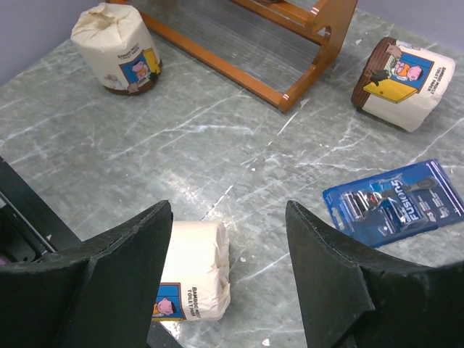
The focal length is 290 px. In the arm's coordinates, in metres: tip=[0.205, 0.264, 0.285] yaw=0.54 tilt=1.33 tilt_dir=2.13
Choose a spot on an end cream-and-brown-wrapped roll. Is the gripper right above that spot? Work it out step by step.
End cream-and-brown-wrapped roll: pixel (404, 79)
Where the gripper would land: (247, 273)
Error right in the picture: about 0.232 m
Error up in the picture: about 0.254 m
Picture right, in the arm's axes = (cos(yaw), sin(yaw)) = (cos(0.54), sin(0.54)) = (0.858, 0.514)
Picture up, in the arm's axes = (-sin(yaw), cos(yaw)) = (-0.514, 0.858)
Move = error right * picture right + error up * picture up = 0.232 * (0.858, 0.514) + 0.254 * (-0.514, 0.858) = (0.069, 0.337) m
Goal = tip + move = (0.205, 0.264) + (0.069, 0.337) = (0.274, 0.601) m
Distance to move = sqrt(0.069^2 + 0.337^2) = 0.344 m
Lined up (within 0.02 m)? 0.344 >= 0.02, so no
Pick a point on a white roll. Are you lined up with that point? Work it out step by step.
White roll: pixel (193, 293)
Where the gripper would land: (247, 273)
Error right in the picture: about -0.053 m
Error up in the picture: about -0.031 m
Picture right, in the arm's axes = (cos(yaw), sin(yaw)) = (cos(0.54), sin(0.54)) = (0.858, 0.514)
Picture up, in the arm's axes = (-sin(yaw), cos(yaw)) = (-0.514, 0.858)
Move = error right * picture right + error up * picture up = -0.053 * (0.858, 0.514) + (-0.031) * (-0.514, 0.858) = (-0.030, -0.054) m
Goal = tip + move = (0.205, 0.264) + (-0.030, -0.054) = (0.175, 0.210) m
Distance to move = sqrt((-0.030)^2 + (-0.054)^2) = 0.062 m
Lined up (within 0.02 m)? 0.062 >= 0.02, so no
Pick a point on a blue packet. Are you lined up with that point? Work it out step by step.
Blue packet: pixel (384, 208)
Where the gripper would land: (247, 273)
Error right in the picture: about 0.201 m
Error up in the picture: about 0.089 m
Picture right, in the arm's axes = (cos(yaw), sin(yaw)) = (cos(0.54), sin(0.54)) = (0.858, 0.514)
Picture up, in the arm's axes = (-sin(yaw), cos(yaw)) = (-0.514, 0.858)
Move = error right * picture right + error up * picture up = 0.201 * (0.858, 0.514) + 0.089 * (-0.514, 0.858) = (0.127, 0.180) m
Goal = tip + move = (0.205, 0.264) + (0.127, 0.180) = (0.332, 0.444) m
Distance to move = sqrt(0.127^2 + 0.180^2) = 0.220 m
Lined up (within 0.02 m)? 0.220 >= 0.02, so no
